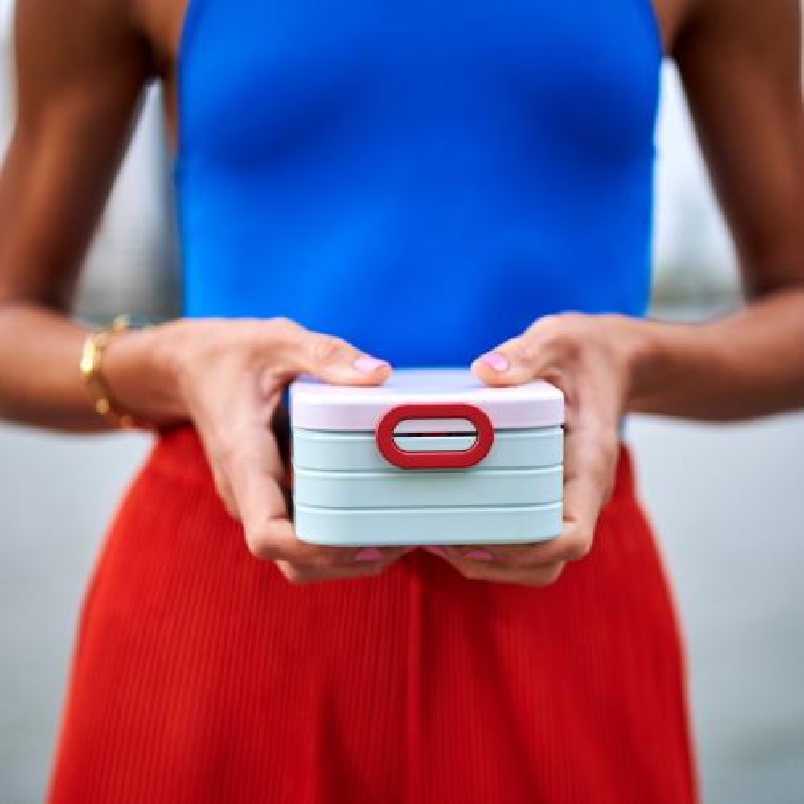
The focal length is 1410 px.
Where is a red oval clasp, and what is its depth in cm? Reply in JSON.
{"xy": [434, 455], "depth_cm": 61.5}
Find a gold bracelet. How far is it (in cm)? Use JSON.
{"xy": [97, 378], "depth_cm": 80.2}
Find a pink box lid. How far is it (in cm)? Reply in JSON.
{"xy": [425, 391], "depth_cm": 62.6}
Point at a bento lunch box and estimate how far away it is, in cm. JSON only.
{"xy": [428, 462], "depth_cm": 61.6}
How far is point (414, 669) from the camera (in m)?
0.76
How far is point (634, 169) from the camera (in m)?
0.82
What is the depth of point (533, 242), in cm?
78.2
